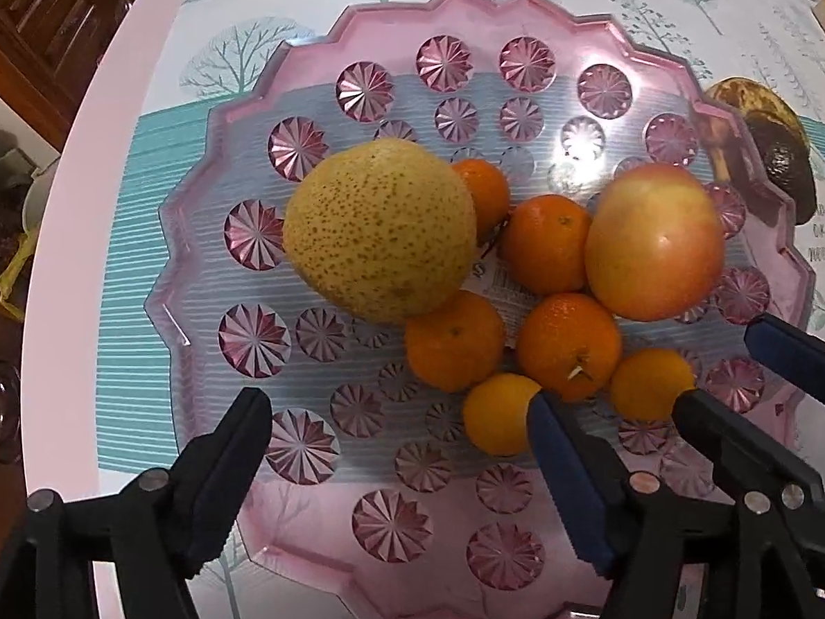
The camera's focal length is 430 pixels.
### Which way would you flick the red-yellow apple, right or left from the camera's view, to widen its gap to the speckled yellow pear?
Right.

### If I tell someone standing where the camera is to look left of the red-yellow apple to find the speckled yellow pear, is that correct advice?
Yes.

